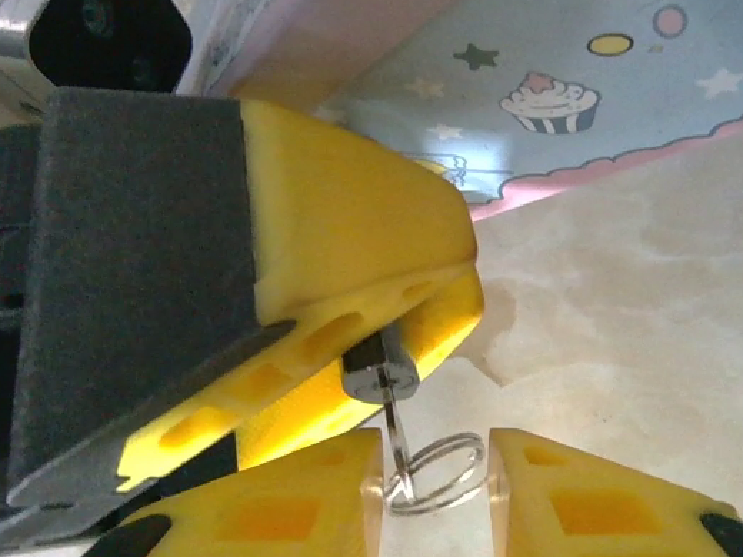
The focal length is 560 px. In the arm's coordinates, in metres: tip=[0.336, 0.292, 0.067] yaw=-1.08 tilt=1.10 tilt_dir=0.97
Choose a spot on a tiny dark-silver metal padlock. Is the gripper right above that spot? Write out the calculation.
Tiny dark-silver metal padlock: pixel (377, 369)
Where the gripper would land: (437, 456)
Offset right in the picture ≈ -0.006 m
Offset up in the picture ≈ 0.014 m
Picture right, in the arm's axes = (cos(yaw), sin(yaw)) = (cos(-1.08), sin(-1.08)) = (0.471, -0.882)
Picture up, in the arm's axes = (-sin(yaw), cos(yaw)) = (0.882, 0.471)
Move = offset right × picture right + offset up × picture up = -0.006 × (0.471, -0.882) + 0.014 × (0.882, 0.471) = (0.010, 0.012) m
Goal = tip + move = (0.336, 0.292) + (0.010, 0.012) = (0.346, 0.304) m
Distance to move = √(0.010² + 0.012²) = 0.016 m
Lined up (within 0.02 m)? 0.016 < 0.02, so yes
